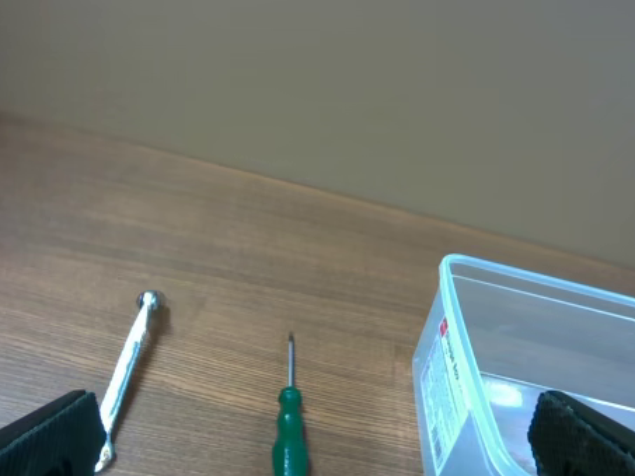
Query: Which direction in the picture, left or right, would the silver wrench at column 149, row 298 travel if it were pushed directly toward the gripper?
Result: right
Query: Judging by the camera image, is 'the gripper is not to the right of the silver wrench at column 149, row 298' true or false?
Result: false
